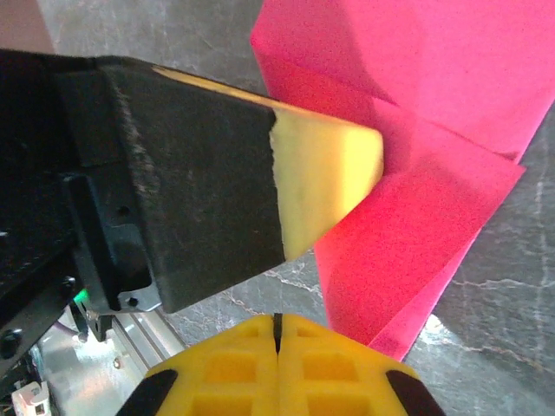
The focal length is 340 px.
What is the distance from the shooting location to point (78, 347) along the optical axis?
0.419 metres

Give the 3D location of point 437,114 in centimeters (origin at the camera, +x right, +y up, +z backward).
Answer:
(4.0, 2.3, -8.7)

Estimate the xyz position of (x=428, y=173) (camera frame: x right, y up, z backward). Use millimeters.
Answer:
(40, 8, -91)

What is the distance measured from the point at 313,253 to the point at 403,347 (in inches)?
1.66

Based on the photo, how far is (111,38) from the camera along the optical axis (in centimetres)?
21.6

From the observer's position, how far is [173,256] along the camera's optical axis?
0.078 meters

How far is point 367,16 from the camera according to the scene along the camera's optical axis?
96 mm

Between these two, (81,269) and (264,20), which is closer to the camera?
(81,269)

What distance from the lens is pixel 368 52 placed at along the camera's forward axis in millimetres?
97

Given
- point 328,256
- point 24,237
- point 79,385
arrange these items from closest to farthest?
point 24,237, point 328,256, point 79,385

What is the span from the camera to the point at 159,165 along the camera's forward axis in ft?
0.233

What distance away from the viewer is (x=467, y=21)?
0.260 ft

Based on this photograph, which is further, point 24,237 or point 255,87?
point 255,87

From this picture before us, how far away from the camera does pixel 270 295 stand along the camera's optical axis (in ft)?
0.478

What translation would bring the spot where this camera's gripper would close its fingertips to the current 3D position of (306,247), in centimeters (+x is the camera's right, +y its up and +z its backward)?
(0.6, 2.5, 1.1)

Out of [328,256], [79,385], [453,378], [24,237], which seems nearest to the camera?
[24,237]

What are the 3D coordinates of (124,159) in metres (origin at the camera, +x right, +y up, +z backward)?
(-0.033, 0.010, -0.071)

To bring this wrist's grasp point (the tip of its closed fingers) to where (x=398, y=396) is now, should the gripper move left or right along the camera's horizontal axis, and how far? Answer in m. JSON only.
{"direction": "right", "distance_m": 0.019}

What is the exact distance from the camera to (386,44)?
9.3cm

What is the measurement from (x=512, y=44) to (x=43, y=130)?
0.337ft

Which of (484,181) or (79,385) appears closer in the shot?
(484,181)

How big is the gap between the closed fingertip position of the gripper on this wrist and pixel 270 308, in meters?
0.055

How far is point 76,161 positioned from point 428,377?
0.113 meters

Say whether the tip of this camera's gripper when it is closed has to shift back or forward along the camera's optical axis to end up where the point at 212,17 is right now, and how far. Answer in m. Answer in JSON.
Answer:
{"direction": "forward", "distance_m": 0.050}

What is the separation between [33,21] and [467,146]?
41.9 centimetres

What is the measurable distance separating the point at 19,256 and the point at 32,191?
13mm
